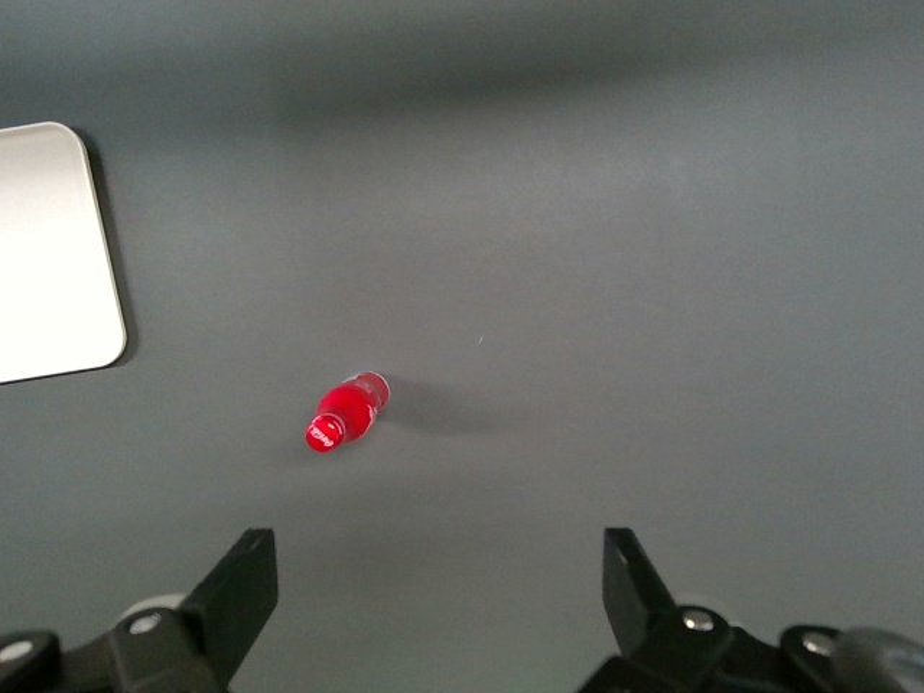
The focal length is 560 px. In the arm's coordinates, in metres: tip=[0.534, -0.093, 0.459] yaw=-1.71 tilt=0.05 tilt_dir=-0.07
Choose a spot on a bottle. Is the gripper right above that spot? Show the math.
Bottle: pixel (347, 410)
Where the gripper would land: (464, 361)
Gap right in the picture: about -0.101 m
Gap up in the picture: about -0.027 m
Picture right, in the arm's axes = (cos(yaw), sin(yaw)) = (cos(-1.71), sin(-1.71)) = (-0.139, -0.990)
Picture up, in the arm's axes = (-sin(yaw), cos(yaw)) = (0.990, -0.139)
Move = gap right * picture right + gap up * picture up = -0.101 * (-0.139, -0.990) + (-0.027) * (0.990, -0.139) = (-0.013, 0.104) m
Target = tip + move = (0.534, -0.093) + (-0.013, 0.104) = (0.521, 0.011) m
Distance to move = sqrt((-0.013)^2 + 0.104^2) = 0.105 m
Lined up (within 0.02 m)? 0.105 >= 0.02, so no
